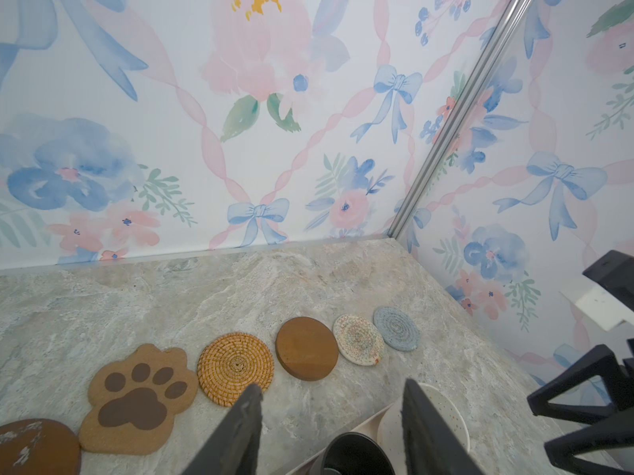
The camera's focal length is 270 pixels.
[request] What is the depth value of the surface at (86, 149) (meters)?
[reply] about 0.392 meters
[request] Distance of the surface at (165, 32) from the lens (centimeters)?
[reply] about 36.5 centimeters
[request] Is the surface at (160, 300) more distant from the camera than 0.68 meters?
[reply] no
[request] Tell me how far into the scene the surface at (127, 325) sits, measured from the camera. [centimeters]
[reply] about 39.7 centimeters
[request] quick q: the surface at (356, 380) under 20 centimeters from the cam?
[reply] no
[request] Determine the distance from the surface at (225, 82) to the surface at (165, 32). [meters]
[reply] about 0.089 meters
